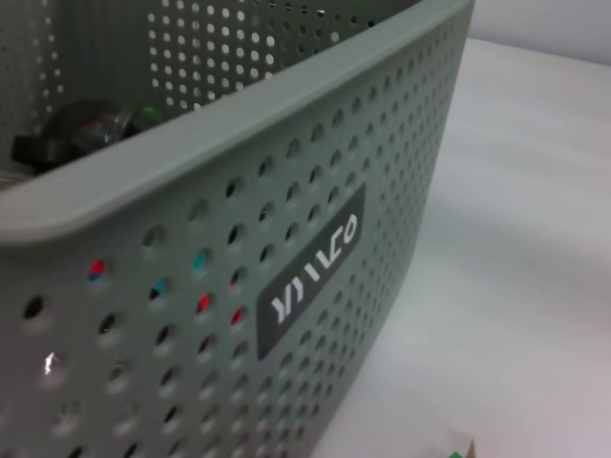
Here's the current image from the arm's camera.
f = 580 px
What's the distance to the spot at (x=445, y=303) from the camera position? Use a full sentence. From where the picture was taken, the spot at (x=445, y=303) is about 294 mm away.
Is the spot at (x=449, y=188) at less than 230 mm from the camera? No.
Work out whether the spot at (x=132, y=361) or the spot at (x=165, y=178) is the more distant one. Use a full sentence. Ranking the spot at (x=132, y=361) and the spot at (x=165, y=178) by depth, the farther comes out as the spot at (x=132, y=361).
What's the camera depth reading for the spot at (x=259, y=38)? Tell me briefly. The spot at (x=259, y=38) sits 335 mm from the camera.
what depth is the spot at (x=404, y=430) at
Use a full sentence. The spot at (x=404, y=430) appears at a camera distance of 228 mm.
Work out how far the spot at (x=273, y=297) is from the camera's viewpoint. Use a full sentence. The photo places the spot at (x=273, y=297) at a depth of 132 mm.
